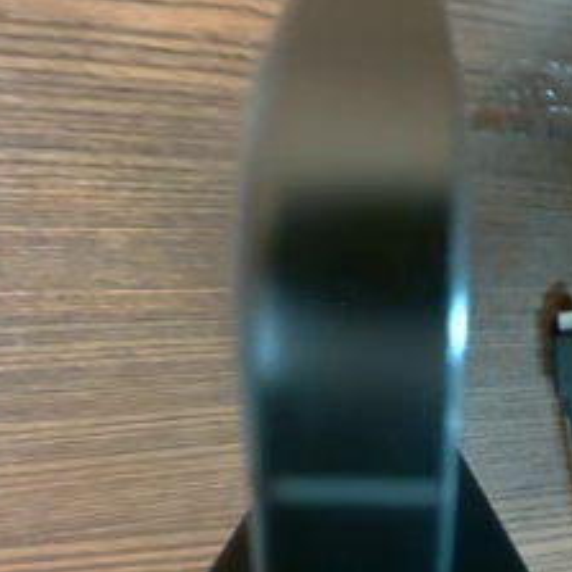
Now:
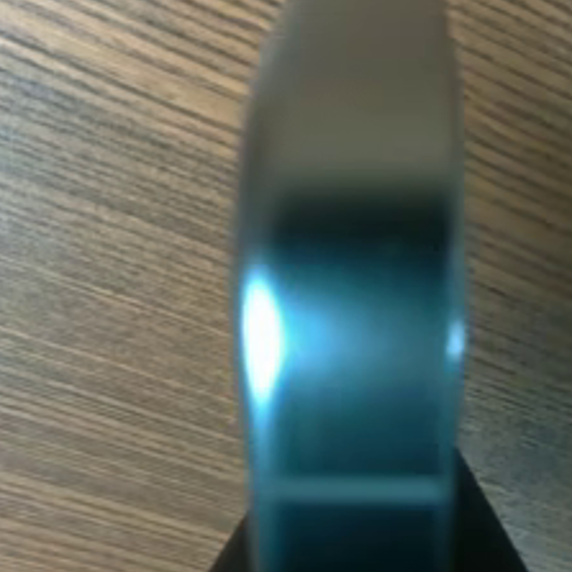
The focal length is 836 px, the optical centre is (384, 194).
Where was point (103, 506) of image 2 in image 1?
out of view
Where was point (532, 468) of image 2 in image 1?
hidden
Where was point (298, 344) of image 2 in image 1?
moved
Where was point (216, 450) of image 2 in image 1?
out of view
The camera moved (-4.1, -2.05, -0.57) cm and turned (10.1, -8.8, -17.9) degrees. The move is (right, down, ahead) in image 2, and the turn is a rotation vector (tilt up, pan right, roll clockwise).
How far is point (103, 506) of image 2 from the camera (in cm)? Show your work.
Same point in image 1: out of view, so can't triangulate
Depth by eye ≈ 18.0 cm
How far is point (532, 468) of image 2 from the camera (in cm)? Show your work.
Same point in image 1: hidden, so can't triangulate
Depth by eye ≈ 18.6 cm
